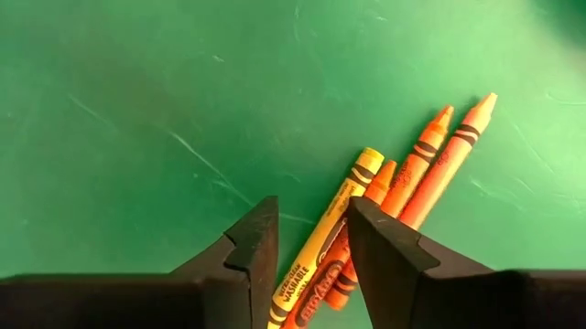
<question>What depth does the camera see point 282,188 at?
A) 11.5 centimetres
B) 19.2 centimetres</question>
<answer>A</answer>
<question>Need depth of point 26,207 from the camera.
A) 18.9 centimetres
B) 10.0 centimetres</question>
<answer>B</answer>
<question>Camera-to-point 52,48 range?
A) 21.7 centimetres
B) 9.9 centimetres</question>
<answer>B</answer>
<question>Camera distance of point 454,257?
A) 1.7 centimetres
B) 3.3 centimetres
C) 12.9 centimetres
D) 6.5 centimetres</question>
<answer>D</answer>
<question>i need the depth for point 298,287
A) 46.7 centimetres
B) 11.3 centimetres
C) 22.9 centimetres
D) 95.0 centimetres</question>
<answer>B</answer>
